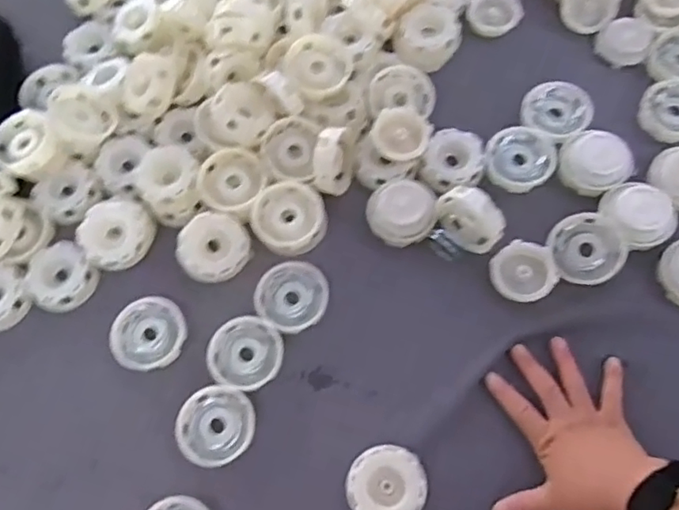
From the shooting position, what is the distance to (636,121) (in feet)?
1.864

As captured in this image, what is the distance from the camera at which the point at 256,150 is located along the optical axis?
566 millimetres

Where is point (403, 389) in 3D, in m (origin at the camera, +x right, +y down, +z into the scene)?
(0.054, 0.112, 0.506)

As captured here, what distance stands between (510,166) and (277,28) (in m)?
0.272

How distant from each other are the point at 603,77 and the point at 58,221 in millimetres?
544

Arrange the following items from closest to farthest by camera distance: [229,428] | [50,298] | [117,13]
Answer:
1. [229,428]
2. [50,298]
3. [117,13]

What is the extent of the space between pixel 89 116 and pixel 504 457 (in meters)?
0.482

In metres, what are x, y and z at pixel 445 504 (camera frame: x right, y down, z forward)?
(0.085, 0.199, 0.483)

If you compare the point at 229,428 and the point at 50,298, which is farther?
the point at 50,298

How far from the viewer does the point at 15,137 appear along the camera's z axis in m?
0.562

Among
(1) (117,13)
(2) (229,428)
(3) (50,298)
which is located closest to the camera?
(2) (229,428)

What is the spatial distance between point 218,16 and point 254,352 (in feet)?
1.056

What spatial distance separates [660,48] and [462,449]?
0.422m

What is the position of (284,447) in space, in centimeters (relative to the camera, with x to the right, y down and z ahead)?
(-4.6, 16.2, 50.9)

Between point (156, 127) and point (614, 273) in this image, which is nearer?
point (614, 273)

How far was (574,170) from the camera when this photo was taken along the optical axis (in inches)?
21.43

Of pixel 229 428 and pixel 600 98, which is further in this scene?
pixel 600 98

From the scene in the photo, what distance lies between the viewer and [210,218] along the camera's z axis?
534 millimetres

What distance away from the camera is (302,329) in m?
0.530

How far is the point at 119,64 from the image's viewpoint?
616mm

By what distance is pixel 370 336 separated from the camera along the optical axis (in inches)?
20.54

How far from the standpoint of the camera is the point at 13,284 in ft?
1.778

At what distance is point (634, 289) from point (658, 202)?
75 mm
